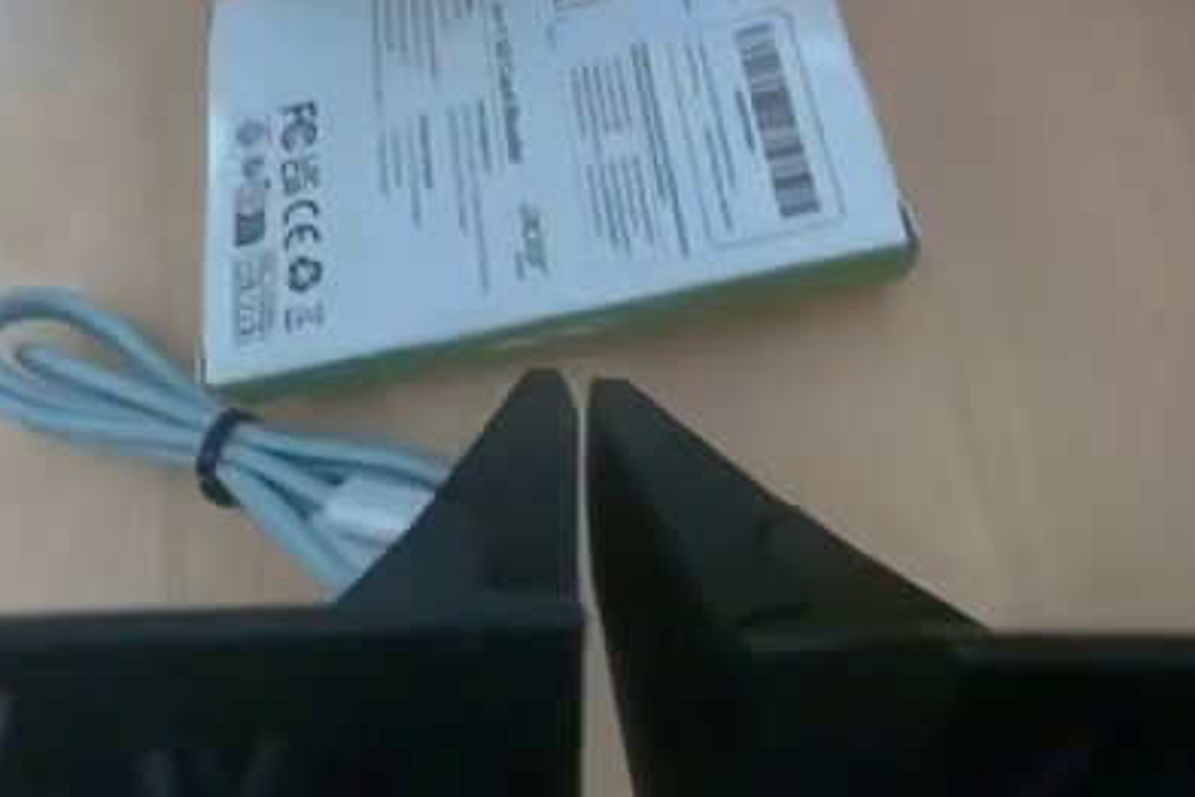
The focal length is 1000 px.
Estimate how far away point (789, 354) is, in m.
0.166
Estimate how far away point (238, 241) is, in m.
0.182
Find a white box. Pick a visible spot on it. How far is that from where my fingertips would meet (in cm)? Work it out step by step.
Where the fingertips would meet: pixel (603, 441), depth ~ 10.9 cm
White box: pixel (545, 132), depth ~ 17.4 cm
Forward = object depth - fingertip depth = 17.4 - 10.9 = 6.5 cm
Right of the fingertips ~ -0.4 cm
Down from the fingertips ~ -4.3 cm
Straight-line distance = sqrt(forward**2 + right**2 + down**2) = sqrt(6.5**2 + (-0.4)**2 + (-4.3)**2) = 7.8 cm
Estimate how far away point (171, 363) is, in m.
0.186
